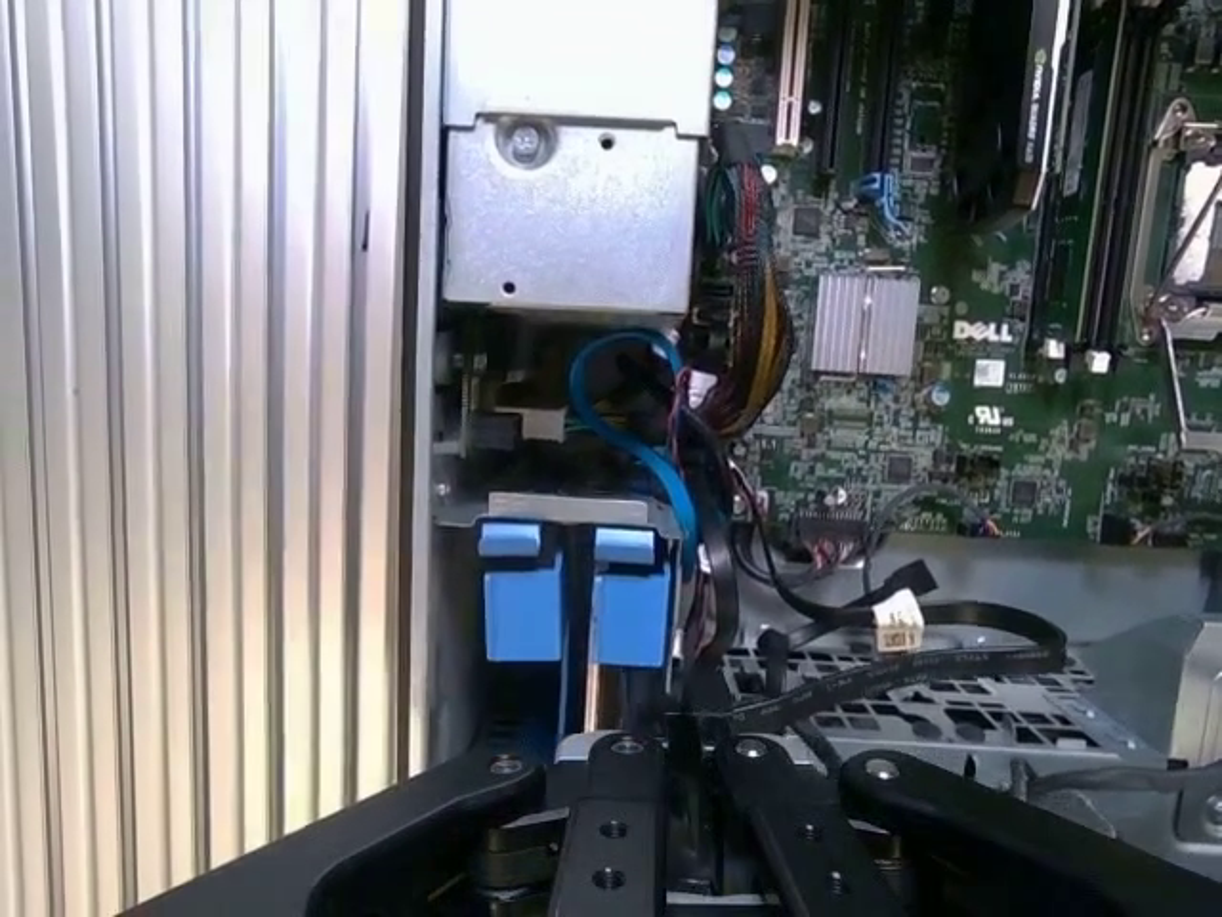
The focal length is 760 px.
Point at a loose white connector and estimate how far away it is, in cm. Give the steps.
Location: (896, 616)
Edge pixels: (873, 623), (922, 619)
Size in pixels = √((922 − 873)² + (623 − 619)²) = 49 px
Physical size ≈ 2.0 cm
Distance from the camera = focal length × physical size / size in pixels = 760 × 2.0 / 49 = 31.0 cm
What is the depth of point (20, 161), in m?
0.345
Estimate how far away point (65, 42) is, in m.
0.338
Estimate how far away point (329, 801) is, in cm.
38.7
